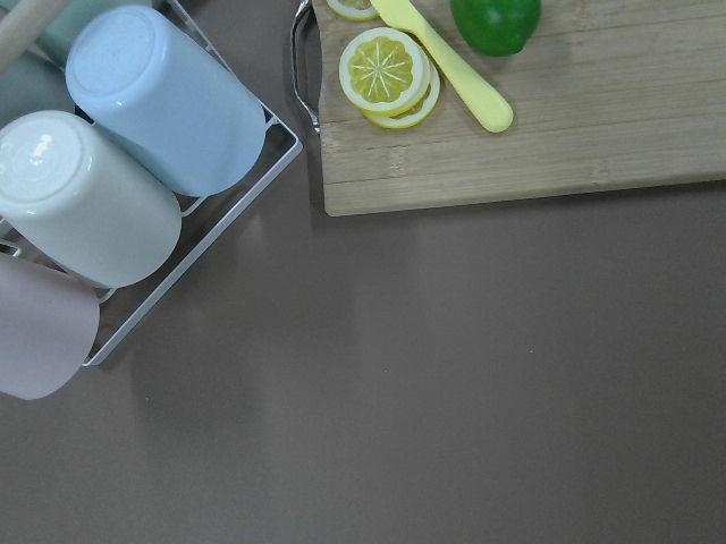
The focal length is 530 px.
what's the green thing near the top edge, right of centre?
a lime or green pepper, maybe a toy

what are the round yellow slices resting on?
the lemon slices are on a wooden cutting board.

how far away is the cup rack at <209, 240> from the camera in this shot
388mm.

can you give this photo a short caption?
kitchen items on a dark countertop

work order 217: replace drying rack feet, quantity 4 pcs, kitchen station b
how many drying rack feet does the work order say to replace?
4 pcs

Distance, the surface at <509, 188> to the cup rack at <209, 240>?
218mm.

